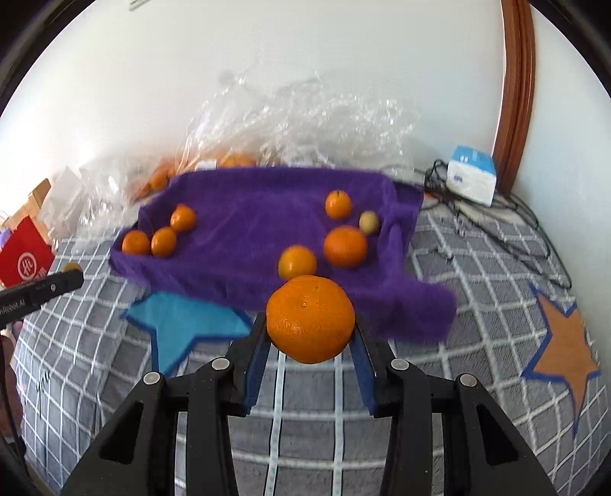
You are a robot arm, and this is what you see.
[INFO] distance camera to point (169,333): 18.4 centimetres
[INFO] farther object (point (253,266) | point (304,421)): point (253,266)
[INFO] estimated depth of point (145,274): 20.8 centimetres
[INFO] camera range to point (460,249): 23.3 centimetres
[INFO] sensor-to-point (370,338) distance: 9.0 centimetres
